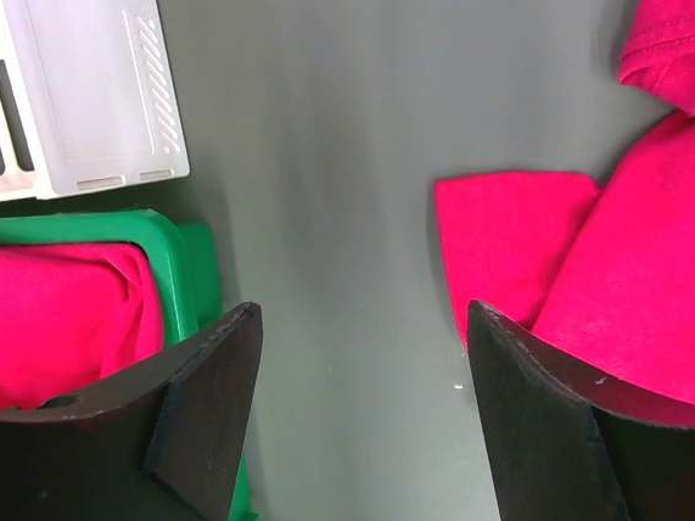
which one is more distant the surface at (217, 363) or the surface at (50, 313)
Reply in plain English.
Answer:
Of the two, the surface at (217, 363) and the surface at (50, 313), the farther is the surface at (50, 313).
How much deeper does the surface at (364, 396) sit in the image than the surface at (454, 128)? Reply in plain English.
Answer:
Measured from the camera, the surface at (364, 396) sits behind the surface at (454, 128) by 0.04 metres.
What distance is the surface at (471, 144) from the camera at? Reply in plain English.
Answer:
The depth of the surface at (471, 144) is 0.21 metres.
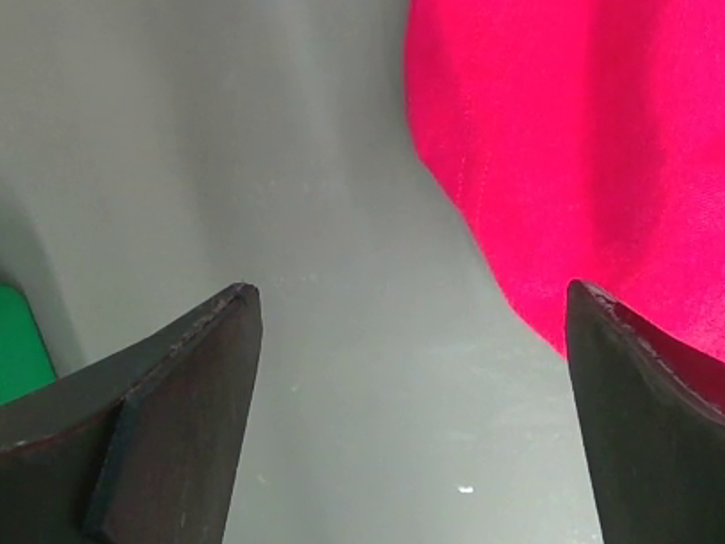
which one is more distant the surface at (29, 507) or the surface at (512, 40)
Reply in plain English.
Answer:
Of the two, the surface at (29, 507) and the surface at (512, 40), the farther is the surface at (512, 40).
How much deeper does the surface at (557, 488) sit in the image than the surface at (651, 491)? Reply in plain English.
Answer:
Measured from the camera, the surface at (557, 488) sits behind the surface at (651, 491) by 0.13 metres.
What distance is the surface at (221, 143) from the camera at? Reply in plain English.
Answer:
The depth of the surface at (221, 143) is 0.19 metres.
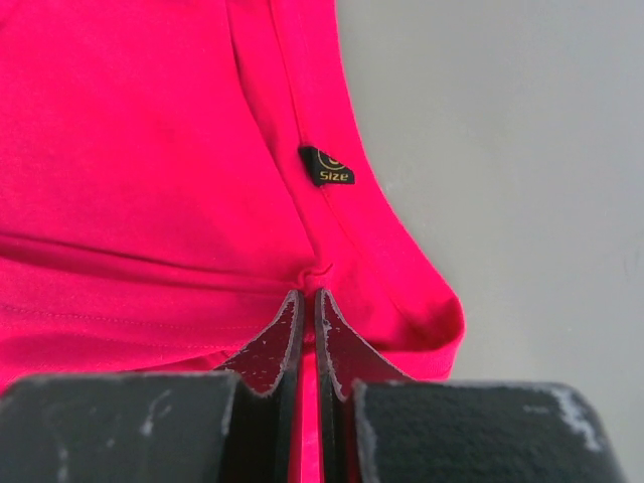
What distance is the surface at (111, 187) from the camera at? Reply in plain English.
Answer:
The depth of the surface at (111, 187) is 0.13 metres.
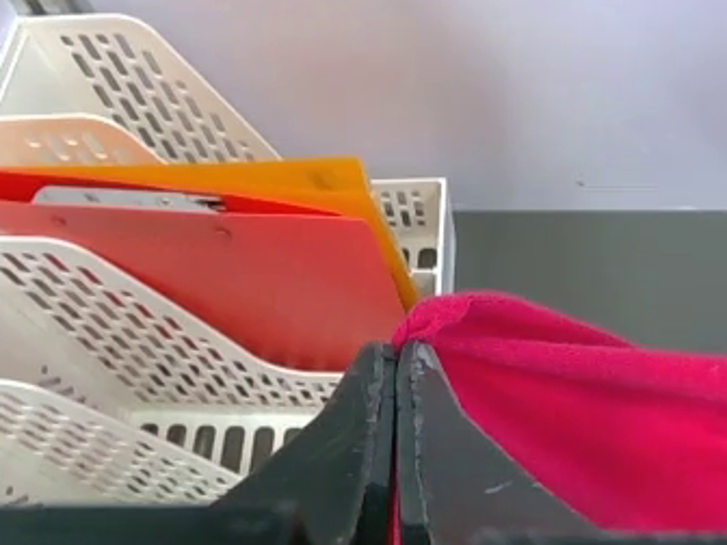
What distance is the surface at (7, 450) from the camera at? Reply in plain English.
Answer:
The depth of the surface at (7, 450) is 0.51 metres.
